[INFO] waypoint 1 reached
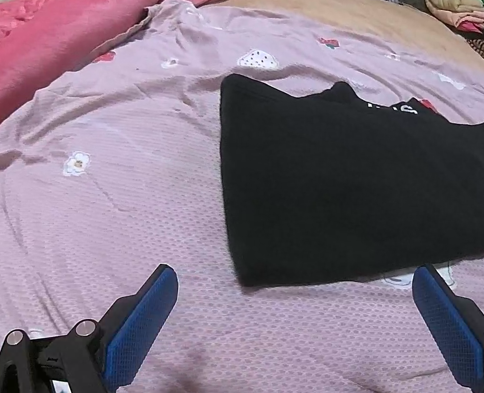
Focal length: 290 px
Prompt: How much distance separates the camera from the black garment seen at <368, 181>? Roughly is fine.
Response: Maybe 242 millimetres.

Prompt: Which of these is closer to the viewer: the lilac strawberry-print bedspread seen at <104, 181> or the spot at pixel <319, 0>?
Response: It's the lilac strawberry-print bedspread seen at <104, 181>.

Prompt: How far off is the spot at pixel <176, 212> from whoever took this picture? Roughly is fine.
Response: Maybe 235 millimetres.

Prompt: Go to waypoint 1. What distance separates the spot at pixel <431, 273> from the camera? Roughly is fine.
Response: Its depth is about 90 millimetres.

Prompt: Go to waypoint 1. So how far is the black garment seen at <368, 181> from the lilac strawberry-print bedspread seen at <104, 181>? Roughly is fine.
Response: The distance is about 245 millimetres.

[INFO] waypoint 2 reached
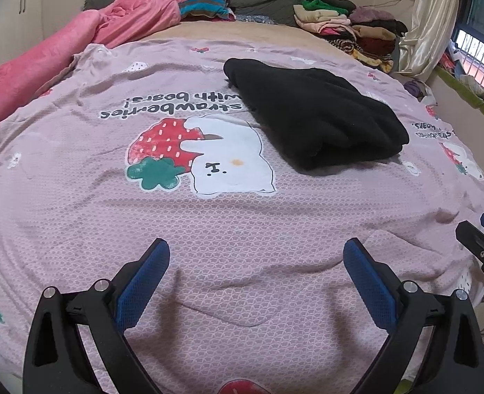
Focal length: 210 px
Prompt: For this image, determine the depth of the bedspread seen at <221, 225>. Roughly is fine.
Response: Close to 160 millimetres.

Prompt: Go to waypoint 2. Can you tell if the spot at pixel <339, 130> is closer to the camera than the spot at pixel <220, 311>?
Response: No

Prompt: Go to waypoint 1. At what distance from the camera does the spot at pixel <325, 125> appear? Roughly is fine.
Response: 297 millimetres or so.

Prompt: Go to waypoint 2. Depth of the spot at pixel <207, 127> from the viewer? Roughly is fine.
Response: The camera is 252 millimetres from the spot at pixel <207, 127>.

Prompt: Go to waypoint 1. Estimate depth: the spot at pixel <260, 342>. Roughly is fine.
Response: It's 166 millimetres away.

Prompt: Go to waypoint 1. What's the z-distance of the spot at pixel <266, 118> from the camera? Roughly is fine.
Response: Looks like 282 millimetres.

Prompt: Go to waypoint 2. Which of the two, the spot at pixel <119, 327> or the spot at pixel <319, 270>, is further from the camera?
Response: That's the spot at pixel <319, 270>.

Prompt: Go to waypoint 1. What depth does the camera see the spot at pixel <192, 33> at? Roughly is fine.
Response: Its depth is about 470 millimetres.

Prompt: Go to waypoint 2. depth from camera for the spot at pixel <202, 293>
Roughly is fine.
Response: Close to 128 millimetres.

